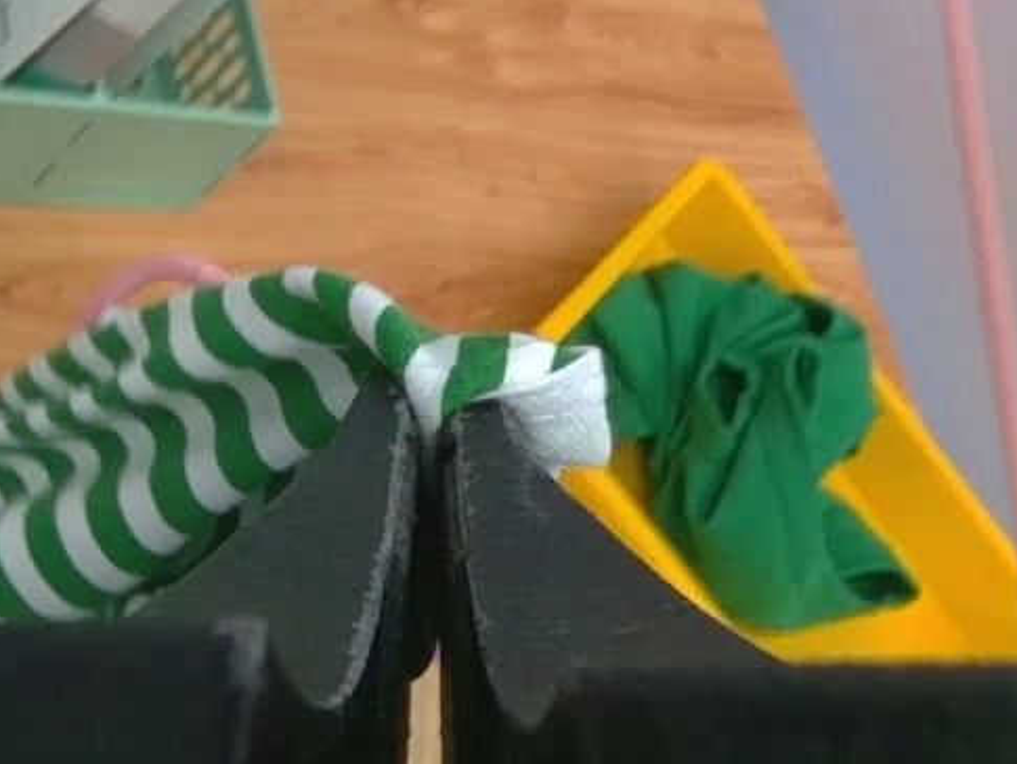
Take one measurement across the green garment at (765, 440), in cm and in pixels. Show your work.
Actual span ~ 22.0 cm
Opposite edges: (679, 259), (850, 617)
Span in pixels = sqrt((850 - 679)**2 + (617 - 259)**2) = 397 px
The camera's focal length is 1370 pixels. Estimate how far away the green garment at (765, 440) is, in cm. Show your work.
Depth = focal length * actual span / span in pixels = 1370 * 22.0 / 397 = 75.9 cm
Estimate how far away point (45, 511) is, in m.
0.176
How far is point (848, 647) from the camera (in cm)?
77.2
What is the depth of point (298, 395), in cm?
15.3
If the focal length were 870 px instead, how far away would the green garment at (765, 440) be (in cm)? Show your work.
Depth = focal length * actual span / span in pixels = 870 * 22.0 / 397 = 48.2 cm
